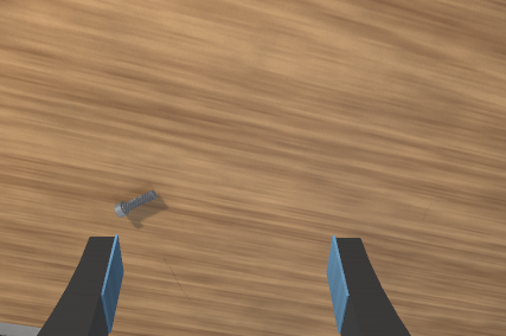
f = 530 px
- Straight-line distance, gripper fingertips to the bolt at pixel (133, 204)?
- The bolt at pixel (133, 204) is 19.2 cm away.
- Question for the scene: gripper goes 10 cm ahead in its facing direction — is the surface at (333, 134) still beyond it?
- Yes.
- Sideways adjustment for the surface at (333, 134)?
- Around 6.3 cm to the right.
